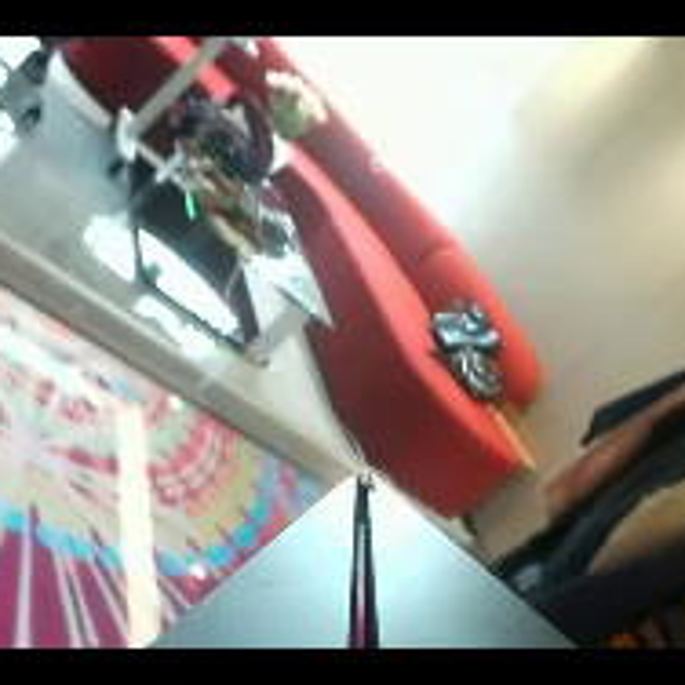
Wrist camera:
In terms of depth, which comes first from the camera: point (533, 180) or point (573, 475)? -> Point (573, 475)
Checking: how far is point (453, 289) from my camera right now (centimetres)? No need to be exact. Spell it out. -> Three hundred eighty-six centimetres
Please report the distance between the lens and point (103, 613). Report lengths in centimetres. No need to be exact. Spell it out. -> Sixty-six centimetres
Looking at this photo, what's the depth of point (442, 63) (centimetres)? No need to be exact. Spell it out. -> Four hundred ninety-two centimetres
